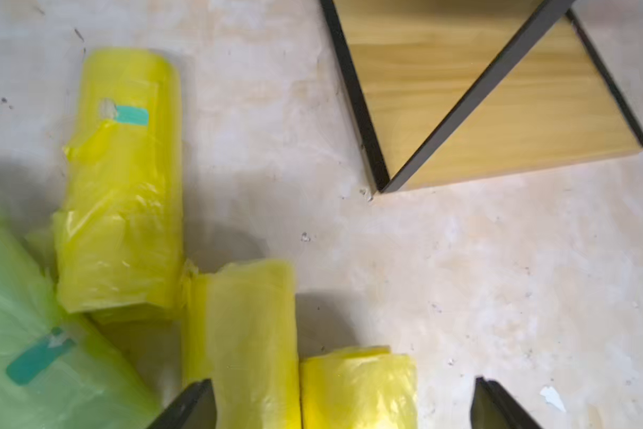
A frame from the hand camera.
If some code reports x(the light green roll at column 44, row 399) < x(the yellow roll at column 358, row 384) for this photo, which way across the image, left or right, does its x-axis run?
right
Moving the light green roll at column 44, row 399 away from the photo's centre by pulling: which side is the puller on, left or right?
left
